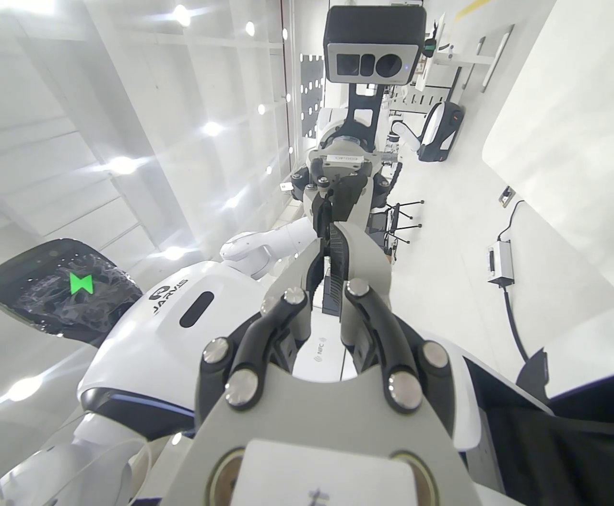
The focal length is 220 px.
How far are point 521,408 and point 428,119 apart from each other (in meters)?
3.107

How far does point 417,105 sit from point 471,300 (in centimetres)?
287.8

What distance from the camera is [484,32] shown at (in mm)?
2316

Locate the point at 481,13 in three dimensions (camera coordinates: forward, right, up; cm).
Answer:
(245.5, 179.9, 258.4)

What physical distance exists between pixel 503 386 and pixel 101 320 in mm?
835

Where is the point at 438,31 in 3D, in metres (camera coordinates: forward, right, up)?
(1.962, 1.039, 1.888)

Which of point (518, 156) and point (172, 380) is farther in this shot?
point (518, 156)

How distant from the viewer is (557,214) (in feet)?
1.018

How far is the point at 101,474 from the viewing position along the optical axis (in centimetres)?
27.8

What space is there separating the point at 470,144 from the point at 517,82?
2108 mm

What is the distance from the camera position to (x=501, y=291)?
132.5 centimetres

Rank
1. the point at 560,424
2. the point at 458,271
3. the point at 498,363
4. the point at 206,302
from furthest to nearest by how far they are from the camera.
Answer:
the point at 458,271
the point at 498,363
the point at 560,424
the point at 206,302

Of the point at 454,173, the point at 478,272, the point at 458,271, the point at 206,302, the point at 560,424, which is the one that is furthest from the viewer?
the point at 454,173

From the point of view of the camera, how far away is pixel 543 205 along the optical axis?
0.337 meters

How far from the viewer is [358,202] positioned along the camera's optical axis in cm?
14.8

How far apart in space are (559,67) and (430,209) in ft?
9.488

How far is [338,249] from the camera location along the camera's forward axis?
0.110m

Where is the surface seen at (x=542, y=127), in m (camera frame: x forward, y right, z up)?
(0.372, 0.377, 0.190)

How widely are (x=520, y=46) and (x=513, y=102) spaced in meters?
2.016

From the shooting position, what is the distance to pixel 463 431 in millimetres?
289

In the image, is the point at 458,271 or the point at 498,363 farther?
the point at 458,271

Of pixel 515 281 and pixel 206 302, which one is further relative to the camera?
pixel 515 281

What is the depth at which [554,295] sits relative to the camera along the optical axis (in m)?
0.981
